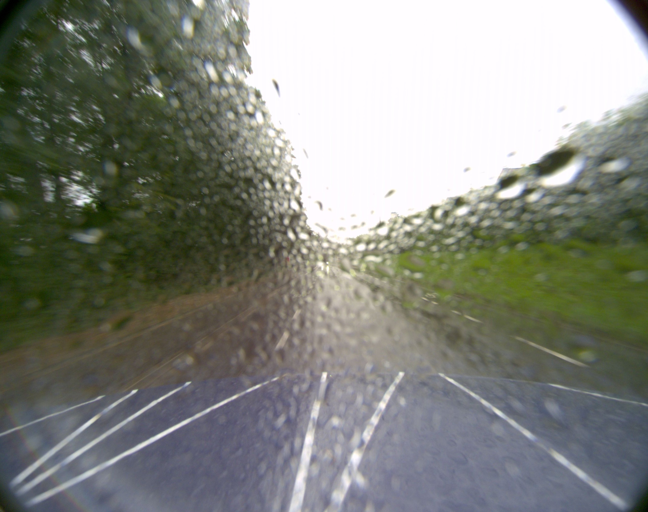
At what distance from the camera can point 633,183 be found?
571 centimetres

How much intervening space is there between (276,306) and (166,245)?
4.09 m

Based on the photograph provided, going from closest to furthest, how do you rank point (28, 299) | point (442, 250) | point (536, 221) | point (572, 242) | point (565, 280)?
point (28, 299)
point (565, 280)
point (572, 242)
point (536, 221)
point (442, 250)

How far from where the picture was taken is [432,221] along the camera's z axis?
52.7 feet

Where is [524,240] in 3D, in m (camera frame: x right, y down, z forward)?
(8.05, -0.72, 9.21)

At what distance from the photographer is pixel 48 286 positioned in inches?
177

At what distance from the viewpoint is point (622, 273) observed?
16.6ft

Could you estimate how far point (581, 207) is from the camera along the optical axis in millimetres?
6885

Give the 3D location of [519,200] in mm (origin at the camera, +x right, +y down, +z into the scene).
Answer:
(7734, -2301, 9081)

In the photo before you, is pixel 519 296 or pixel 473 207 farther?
pixel 473 207

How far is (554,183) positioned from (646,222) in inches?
103

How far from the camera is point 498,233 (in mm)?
10709

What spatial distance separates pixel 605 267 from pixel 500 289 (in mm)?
2251

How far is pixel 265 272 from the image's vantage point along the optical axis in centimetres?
1792

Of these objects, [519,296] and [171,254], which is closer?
[519,296]

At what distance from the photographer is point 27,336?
158 inches

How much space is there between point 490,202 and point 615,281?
266 inches

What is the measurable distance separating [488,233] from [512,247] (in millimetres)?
1164

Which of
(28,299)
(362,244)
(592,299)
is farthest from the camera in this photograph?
(362,244)

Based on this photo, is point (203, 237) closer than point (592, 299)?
No

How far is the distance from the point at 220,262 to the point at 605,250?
13.4m

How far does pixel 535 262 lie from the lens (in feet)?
24.2

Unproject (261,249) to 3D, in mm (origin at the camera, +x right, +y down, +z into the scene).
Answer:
(-4347, -611, 15495)
